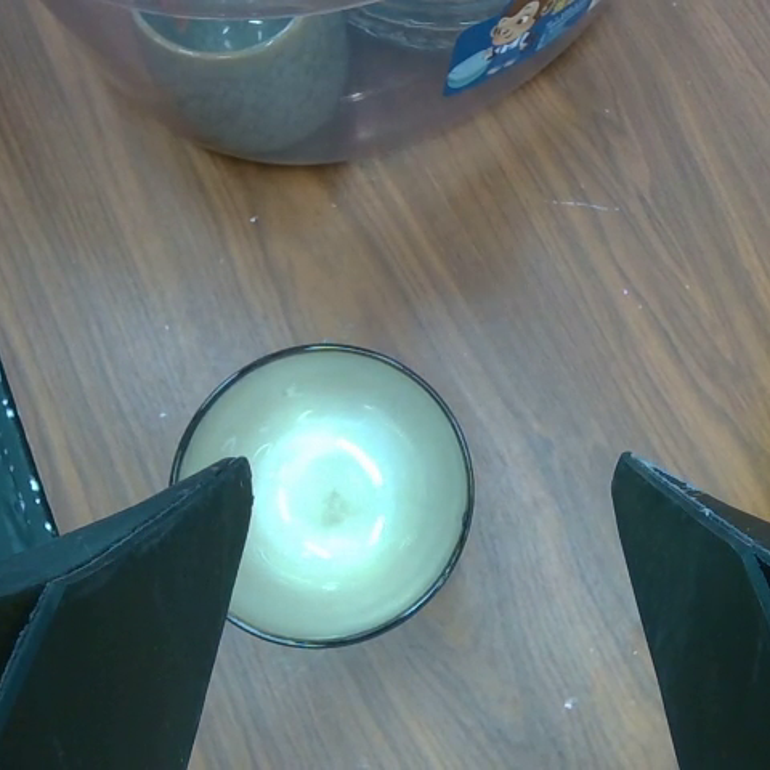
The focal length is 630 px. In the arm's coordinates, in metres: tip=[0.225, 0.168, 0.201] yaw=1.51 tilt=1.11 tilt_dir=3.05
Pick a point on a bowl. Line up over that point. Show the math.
Bowl: pixel (356, 453)
Going straight down, the gripper lands at: (415, 510)
Error right in the image ~ -0.030 m
Error up in the image ~ 0.030 m
Image right, in the arm's axes = (cos(yaw), sin(yaw)) = (cos(1.51), sin(1.51)) = (0.061, 0.998)
Image up, in the arm's axes = (-sin(yaw), cos(yaw)) = (-0.998, 0.061)
Move = error right * image right + error up * image up = -0.030 * (0.061, 0.998) + 0.030 * (-0.998, 0.061) = (-0.032, -0.028) m
New position = tip + move = (0.225, 0.168) + (-0.032, -0.028) = (0.193, 0.140) m
Distance to move = sqrt((-0.032)**2 + (-0.028)**2) = 0.043 m
Already lined up (within 0.02 m)? 0.043 >= 0.02, so no
